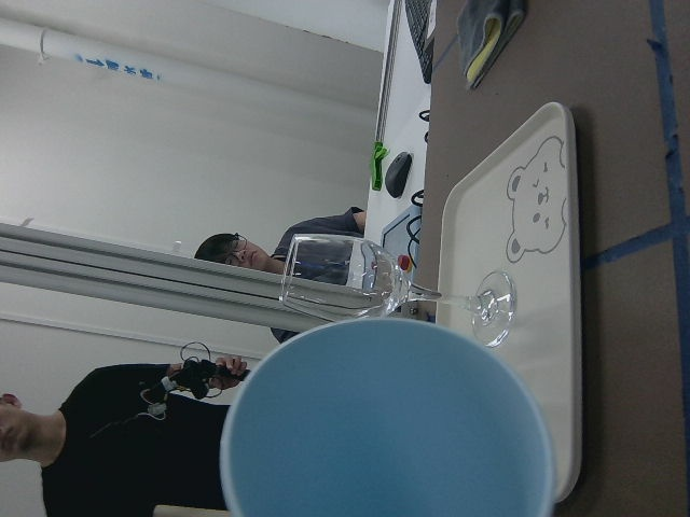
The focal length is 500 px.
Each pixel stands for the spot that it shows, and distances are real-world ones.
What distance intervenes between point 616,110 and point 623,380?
0.625ft

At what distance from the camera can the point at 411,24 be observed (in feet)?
4.18

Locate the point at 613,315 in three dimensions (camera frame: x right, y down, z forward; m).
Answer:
(0.174, 0.035, 0.326)

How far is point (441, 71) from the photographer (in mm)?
740

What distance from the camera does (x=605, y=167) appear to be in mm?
360

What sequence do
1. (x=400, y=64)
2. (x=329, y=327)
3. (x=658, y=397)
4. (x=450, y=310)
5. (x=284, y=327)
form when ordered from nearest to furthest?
1. (x=329, y=327)
2. (x=658, y=397)
3. (x=450, y=310)
4. (x=284, y=327)
5. (x=400, y=64)

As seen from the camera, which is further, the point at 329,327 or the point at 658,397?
the point at 658,397

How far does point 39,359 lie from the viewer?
7.245ft

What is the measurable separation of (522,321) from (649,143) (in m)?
0.17

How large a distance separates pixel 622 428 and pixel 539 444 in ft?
0.59

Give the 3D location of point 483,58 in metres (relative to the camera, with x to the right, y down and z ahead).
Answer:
(0.159, -0.235, 0.580)

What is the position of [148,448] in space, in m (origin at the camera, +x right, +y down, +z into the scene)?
(-0.475, 0.451, 1.207)

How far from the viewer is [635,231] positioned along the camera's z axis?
322 millimetres

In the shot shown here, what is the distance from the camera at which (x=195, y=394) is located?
3.892ft

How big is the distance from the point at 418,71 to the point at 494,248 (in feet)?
2.70

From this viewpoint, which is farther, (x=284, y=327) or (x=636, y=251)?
(x=284, y=327)

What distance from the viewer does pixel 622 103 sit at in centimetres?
35.4

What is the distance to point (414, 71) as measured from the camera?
4.025 ft

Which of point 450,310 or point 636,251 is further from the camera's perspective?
point 450,310

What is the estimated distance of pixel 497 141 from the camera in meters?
0.53

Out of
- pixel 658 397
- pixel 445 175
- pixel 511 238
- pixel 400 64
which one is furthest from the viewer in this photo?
pixel 400 64

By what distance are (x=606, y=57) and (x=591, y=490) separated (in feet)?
1.01

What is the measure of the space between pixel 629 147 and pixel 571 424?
19.1cm
